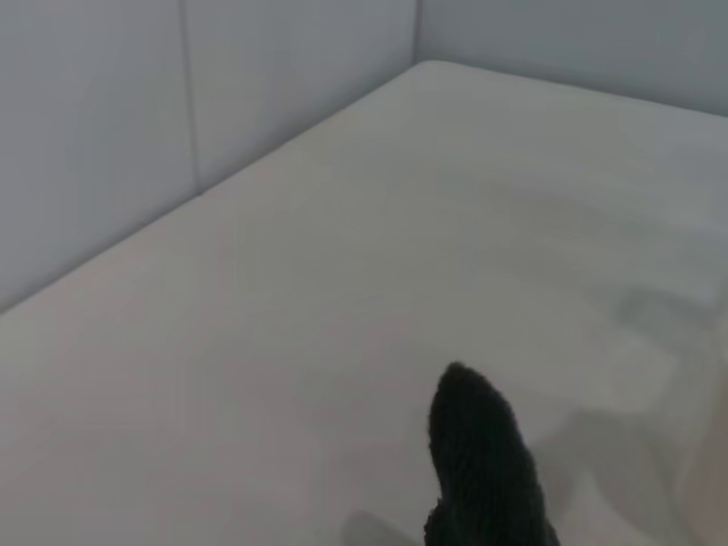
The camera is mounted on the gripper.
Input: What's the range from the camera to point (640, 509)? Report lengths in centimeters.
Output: Its depth is about 27.7 cm.
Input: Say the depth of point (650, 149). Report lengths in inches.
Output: Close to 23.1 in.
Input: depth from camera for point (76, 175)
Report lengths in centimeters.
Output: About 37.7 cm.
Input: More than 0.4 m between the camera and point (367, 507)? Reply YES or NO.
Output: NO
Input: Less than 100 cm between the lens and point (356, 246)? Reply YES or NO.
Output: YES
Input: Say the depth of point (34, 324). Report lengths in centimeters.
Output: Approximately 34.7 cm.
